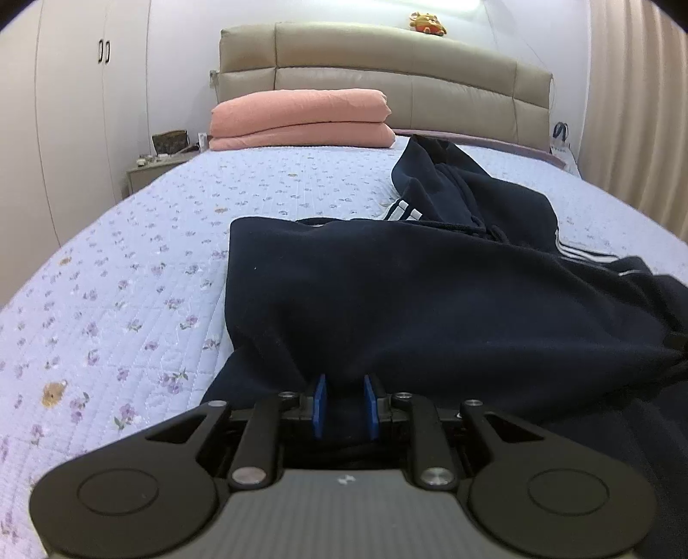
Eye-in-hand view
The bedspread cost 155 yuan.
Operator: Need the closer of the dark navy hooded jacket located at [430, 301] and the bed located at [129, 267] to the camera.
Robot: the dark navy hooded jacket
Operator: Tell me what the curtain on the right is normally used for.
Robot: Covering a window for shade or privacy
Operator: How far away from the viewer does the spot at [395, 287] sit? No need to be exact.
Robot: 17 cm
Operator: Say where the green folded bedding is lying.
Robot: The folded bedding is pink, not green, and it lies on the bed near the headboard.
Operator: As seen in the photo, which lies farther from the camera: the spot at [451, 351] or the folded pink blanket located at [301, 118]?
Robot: the folded pink blanket located at [301, 118]
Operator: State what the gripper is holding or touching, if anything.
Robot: The gripper's jaws are apart in front of a dark garment, with nothing clearly held between them.
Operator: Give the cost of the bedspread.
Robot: 155 yuan
